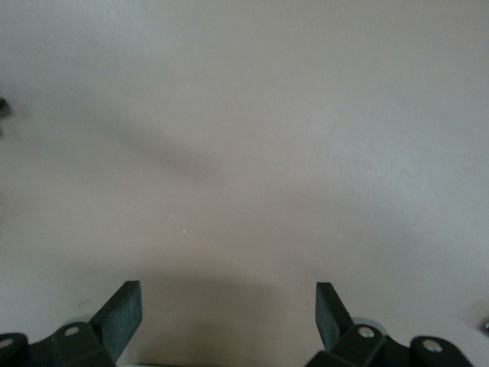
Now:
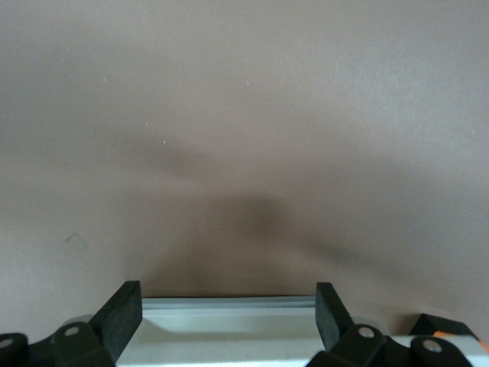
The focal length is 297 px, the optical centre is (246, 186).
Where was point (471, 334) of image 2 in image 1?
out of view
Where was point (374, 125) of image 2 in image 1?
[368, 233]
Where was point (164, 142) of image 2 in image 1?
[185, 230]
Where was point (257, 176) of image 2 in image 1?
[263, 266]
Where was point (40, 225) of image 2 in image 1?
[57, 290]
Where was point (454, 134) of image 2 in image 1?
[435, 247]
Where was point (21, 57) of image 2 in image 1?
[72, 150]
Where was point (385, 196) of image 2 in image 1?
[373, 292]
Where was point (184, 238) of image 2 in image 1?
[189, 314]
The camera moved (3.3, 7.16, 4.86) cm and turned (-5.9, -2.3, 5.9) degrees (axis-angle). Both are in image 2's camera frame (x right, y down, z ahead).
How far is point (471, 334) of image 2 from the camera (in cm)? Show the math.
In image 1: out of view, so can't triangulate
Estimated depth ≈ 40.9 cm
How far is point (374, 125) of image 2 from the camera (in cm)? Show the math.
In image 1: (368, 233)
Lens distortion: small
Corrected for the turn = (368, 233) rotated by (5.9, 2.3, -5.9) degrees = (384, 189)
Shift in y = 189 − 125 = 64 px
Pixels from centre = 189 − 186 = 3 px
Depth = (focal length × move down − pixels from centre × move ahead) ÷ shift = (297 × 7.16 − 3 × 4.86) ÷ 64 = (2126.52 − 14.58) ÷ 64 = 2111.94 ÷ 64 = 33.0 cm
